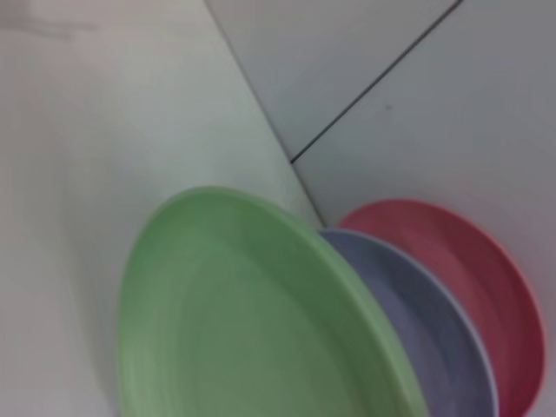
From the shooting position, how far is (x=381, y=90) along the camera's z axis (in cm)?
45.5

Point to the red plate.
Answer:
(470, 261)

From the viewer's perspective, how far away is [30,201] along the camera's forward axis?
0.397 meters

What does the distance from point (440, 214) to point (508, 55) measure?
0.401ft

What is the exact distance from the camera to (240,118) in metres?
0.554

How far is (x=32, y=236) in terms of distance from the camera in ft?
1.267

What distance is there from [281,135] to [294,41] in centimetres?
10.0

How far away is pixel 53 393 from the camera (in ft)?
1.149

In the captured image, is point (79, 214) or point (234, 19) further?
point (234, 19)

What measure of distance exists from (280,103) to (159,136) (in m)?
0.139

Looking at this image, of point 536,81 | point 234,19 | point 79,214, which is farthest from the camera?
point 234,19

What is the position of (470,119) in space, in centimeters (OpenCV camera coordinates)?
(14.1, -6.9, 40.2)

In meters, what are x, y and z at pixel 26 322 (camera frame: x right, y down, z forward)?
(-0.174, 0.076, 0.360)

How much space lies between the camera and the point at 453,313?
31.2 centimetres

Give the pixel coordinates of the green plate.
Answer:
[242,321]

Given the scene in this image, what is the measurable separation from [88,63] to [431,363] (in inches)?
15.04

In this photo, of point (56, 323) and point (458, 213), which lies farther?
point (458, 213)

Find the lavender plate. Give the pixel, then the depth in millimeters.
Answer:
(426, 304), 332 millimeters

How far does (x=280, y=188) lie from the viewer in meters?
0.541

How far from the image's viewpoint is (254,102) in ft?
1.889
